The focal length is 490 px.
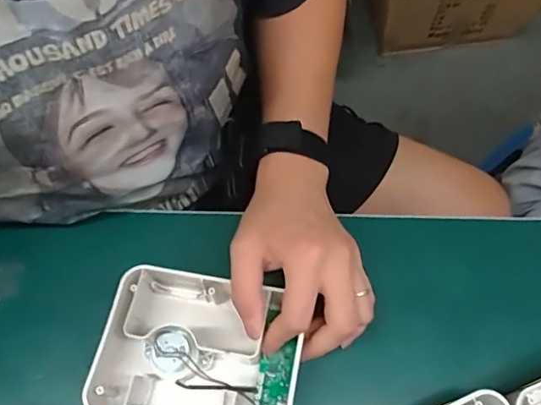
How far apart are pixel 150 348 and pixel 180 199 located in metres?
0.149

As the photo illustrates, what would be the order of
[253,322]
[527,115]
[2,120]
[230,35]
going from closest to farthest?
1. [2,120]
2. [253,322]
3. [230,35]
4. [527,115]

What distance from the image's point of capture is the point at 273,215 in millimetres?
341

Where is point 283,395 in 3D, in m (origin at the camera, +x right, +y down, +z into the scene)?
(0.009, 0.129, 0.322)

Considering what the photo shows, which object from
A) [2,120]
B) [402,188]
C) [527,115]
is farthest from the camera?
[527,115]

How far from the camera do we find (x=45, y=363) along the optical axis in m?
0.367

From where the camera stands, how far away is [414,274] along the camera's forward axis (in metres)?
0.386

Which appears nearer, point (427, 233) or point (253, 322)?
point (253, 322)

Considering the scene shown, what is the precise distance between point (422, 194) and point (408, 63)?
3.096ft

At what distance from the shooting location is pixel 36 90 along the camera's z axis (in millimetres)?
271

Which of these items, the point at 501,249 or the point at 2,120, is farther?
the point at 501,249

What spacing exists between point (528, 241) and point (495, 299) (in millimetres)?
61

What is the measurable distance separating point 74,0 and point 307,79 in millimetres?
195

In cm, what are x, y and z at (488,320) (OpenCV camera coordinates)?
(16.9, 9.2, 36.2)

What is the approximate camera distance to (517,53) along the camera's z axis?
119.4cm

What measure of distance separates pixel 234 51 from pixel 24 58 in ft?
0.498

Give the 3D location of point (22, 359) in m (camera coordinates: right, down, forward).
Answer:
(-0.178, 0.114, 0.364)

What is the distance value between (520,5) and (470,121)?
1.003 ft

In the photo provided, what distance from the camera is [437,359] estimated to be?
35.1cm

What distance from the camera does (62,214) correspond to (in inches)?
14.71

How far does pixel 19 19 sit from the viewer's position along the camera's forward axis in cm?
23.7

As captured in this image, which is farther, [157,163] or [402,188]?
[402,188]

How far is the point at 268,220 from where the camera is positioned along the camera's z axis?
1.116 feet
